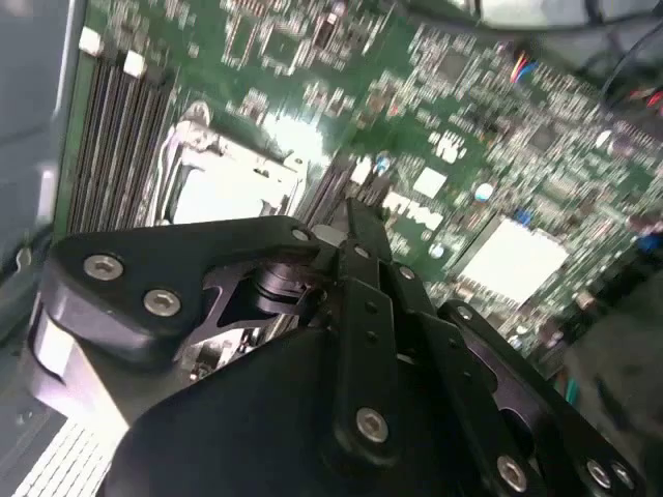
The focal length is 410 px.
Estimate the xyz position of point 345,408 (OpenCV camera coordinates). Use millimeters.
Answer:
(2, 25, 63)

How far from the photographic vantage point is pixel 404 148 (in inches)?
8.32

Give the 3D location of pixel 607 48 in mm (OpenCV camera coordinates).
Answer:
(124, -89, 182)

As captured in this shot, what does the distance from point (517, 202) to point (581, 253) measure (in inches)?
2.07

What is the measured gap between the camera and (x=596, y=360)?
0.220 meters

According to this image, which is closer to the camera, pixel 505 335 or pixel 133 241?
pixel 133 241

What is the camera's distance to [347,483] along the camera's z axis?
6.0 centimetres

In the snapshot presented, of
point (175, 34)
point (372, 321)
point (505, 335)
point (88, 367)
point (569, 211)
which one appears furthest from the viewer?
point (505, 335)

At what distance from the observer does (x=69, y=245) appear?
0.072 m

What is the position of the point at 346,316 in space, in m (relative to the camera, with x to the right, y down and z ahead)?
(0.003, 0.015, 0.086)

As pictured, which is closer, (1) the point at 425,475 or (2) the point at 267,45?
(1) the point at 425,475

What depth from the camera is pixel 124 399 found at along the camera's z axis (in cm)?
6.3

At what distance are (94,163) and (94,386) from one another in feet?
0.660

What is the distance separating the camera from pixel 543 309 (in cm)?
25.3

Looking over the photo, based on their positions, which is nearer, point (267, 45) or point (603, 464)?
point (603, 464)

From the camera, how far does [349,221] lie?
144 mm

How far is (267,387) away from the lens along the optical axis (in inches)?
2.73

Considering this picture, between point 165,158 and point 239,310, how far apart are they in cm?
15.1

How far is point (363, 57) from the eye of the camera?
0.191 meters

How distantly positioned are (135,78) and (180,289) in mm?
172

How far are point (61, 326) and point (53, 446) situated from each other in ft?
0.689

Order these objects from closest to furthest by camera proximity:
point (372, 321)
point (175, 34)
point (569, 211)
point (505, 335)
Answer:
point (372, 321) < point (175, 34) < point (569, 211) < point (505, 335)

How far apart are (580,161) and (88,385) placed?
0.228 metres
